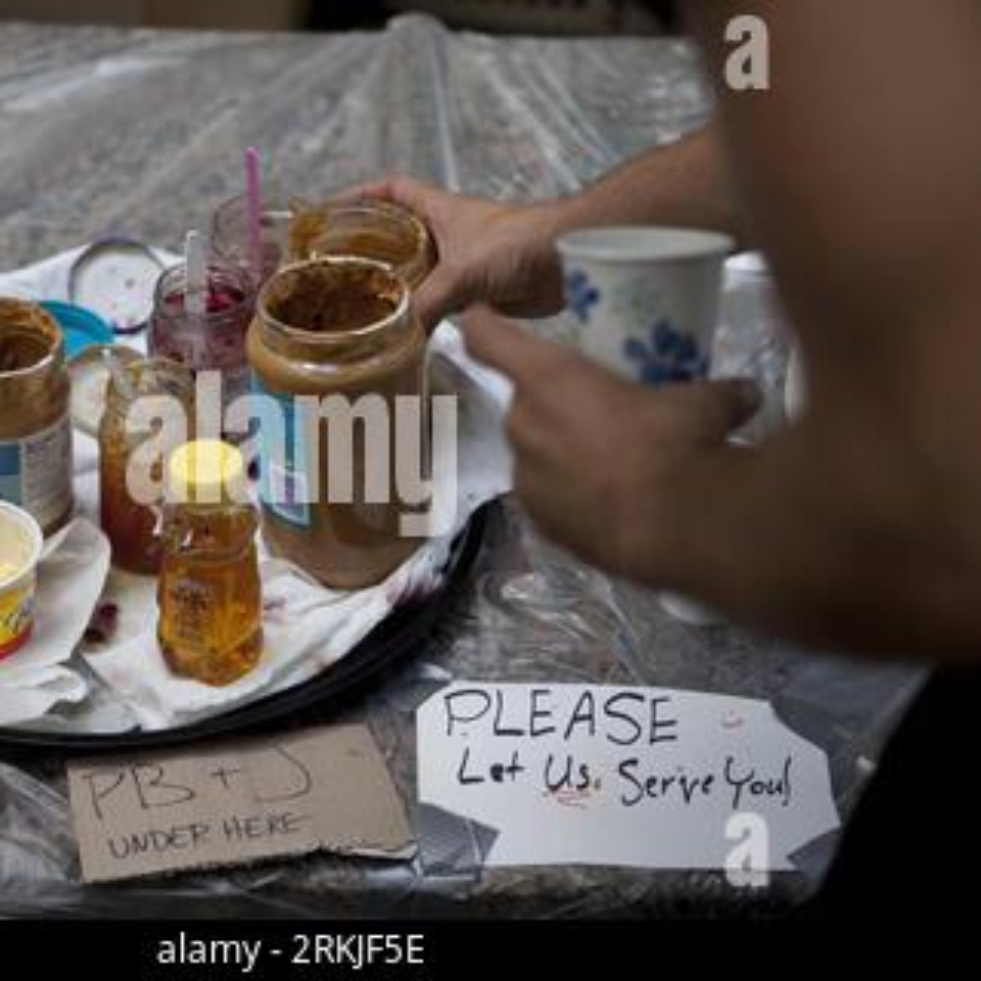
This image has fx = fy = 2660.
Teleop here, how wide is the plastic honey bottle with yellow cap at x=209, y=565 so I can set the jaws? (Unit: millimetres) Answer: Best guess: 51 millimetres.
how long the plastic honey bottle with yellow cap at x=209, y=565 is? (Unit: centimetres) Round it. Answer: About 13 centimetres.
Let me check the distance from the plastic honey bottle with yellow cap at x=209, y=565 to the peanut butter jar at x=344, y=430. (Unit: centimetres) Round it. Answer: Roughly 10 centimetres.
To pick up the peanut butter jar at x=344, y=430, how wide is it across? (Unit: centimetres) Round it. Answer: Just about 9 centimetres.
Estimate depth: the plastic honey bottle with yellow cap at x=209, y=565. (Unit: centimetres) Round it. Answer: Close to 142 centimetres.
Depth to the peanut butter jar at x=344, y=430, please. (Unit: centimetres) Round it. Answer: Depth: 143 centimetres.
